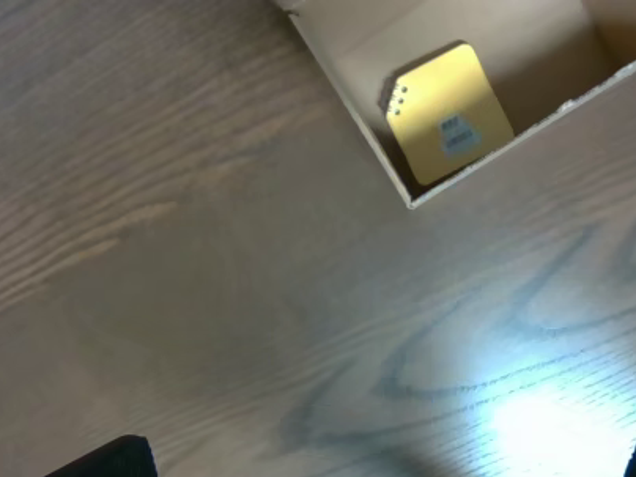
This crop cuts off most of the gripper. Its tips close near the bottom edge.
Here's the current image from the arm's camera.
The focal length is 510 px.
how far sideways is the box located at (561, 48) from the tool tip
Report lengths in inches.
Answer:
Right: 5.2 in
how far sideways is the yellow spiral notebook located at (446, 115) from the tool tip
Report lengths in inches.
Answer:
Right: 1.8 in
would 28 in of forward travel leave the gripper short of the yellow spiral notebook located at (446, 115)
Answer:
No
Given the wrist camera frame, should the end effector be moved up or down to point directly at the yellow spiral notebook located at (446, 115)?
Answer:
Up
Camera frame question: should the TCP go up or down to point at the box located at (561, 48)?
Answer:
Up
